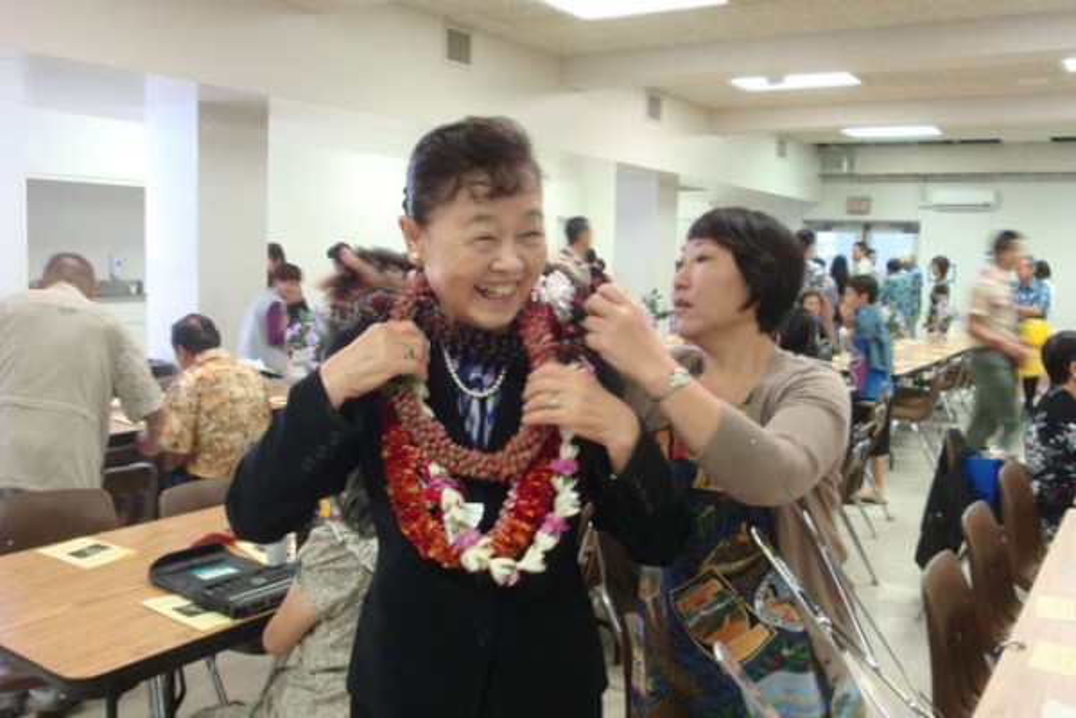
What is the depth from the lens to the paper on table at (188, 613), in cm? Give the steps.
Edges: (141, 603), (235, 621)
Real size parallel to the image plane: about 22.6 cm
Size in pixels = sqrt((235 - 141)^2 + (621 - 603)^2) = 96 px
Focal length: about 900 px
Depth = focal length * real size / size in pixels = 900 * 22.6 / 96 = 211.9 cm
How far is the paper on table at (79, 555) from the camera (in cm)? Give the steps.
Edges: (37, 550), (132, 552)
Real size parallel to the image plane: about 26.8 cm
Size in pixels = sqrt((132 - 37)^2 + (552 - 550)^2) = 95 px
Depth = focal length * real size / size in pixels = 900 * 26.8 / 95 = 253.9 cm
